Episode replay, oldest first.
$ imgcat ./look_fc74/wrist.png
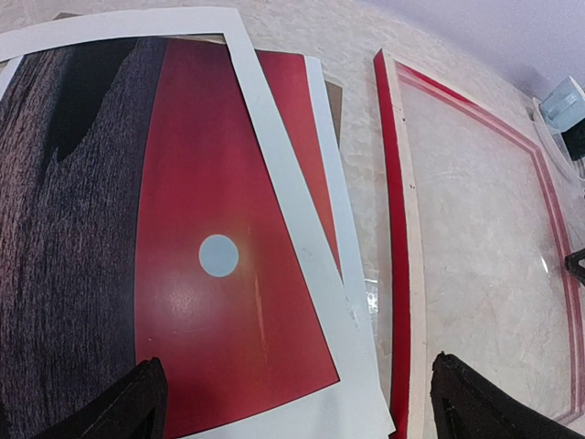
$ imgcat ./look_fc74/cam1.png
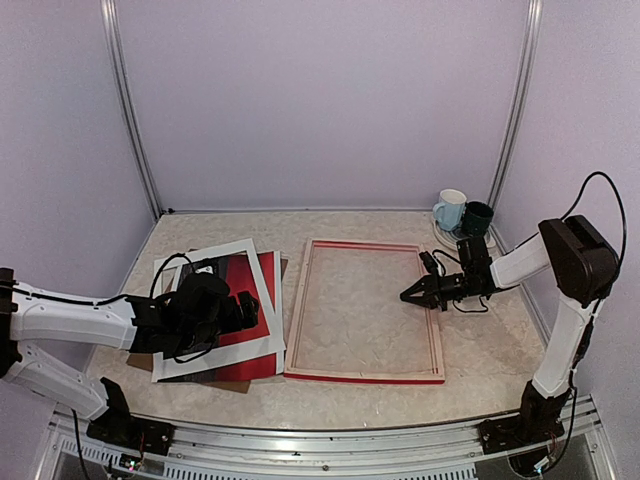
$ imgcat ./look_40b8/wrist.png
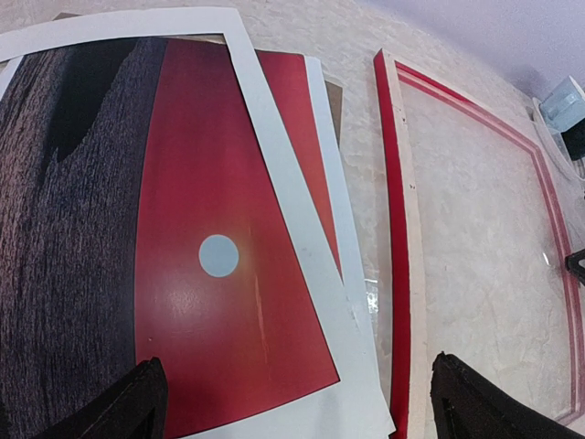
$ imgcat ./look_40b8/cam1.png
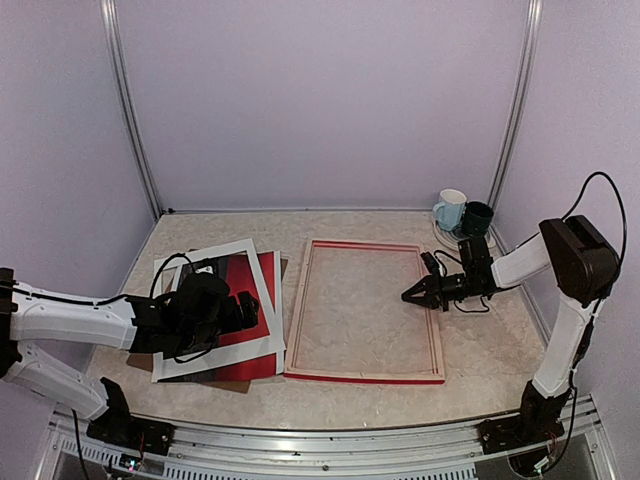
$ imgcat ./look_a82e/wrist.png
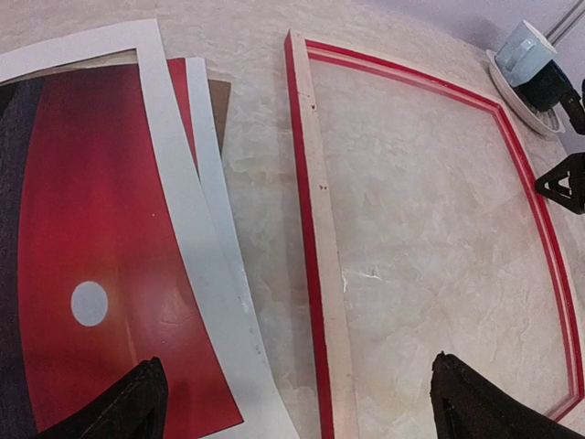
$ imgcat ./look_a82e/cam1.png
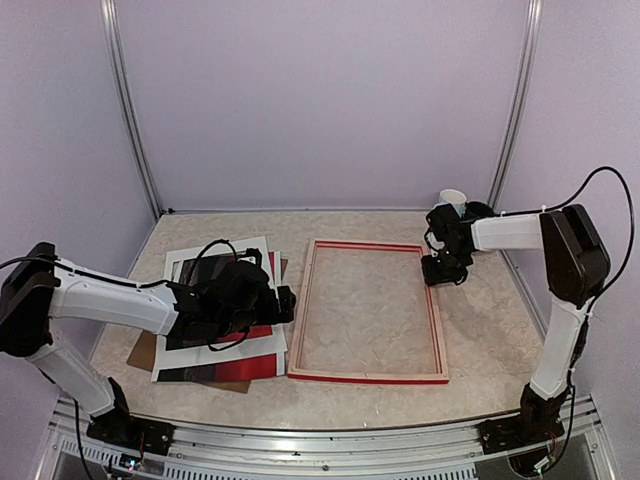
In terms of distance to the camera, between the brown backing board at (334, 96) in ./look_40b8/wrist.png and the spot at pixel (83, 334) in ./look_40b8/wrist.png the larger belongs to the brown backing board at (334, 96) in ./look_40b8/wrist.png.
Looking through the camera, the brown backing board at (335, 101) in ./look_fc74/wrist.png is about 283 millimeters away.
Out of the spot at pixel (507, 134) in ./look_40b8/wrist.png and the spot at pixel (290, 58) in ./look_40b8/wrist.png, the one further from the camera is the spot at pixel (507, 134) in ./look_40b8/wrist.png.
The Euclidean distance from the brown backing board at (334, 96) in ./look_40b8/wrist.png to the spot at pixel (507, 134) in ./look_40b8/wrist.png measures 306 millimeters.
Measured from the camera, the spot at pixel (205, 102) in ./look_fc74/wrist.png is 230 millimeters away.
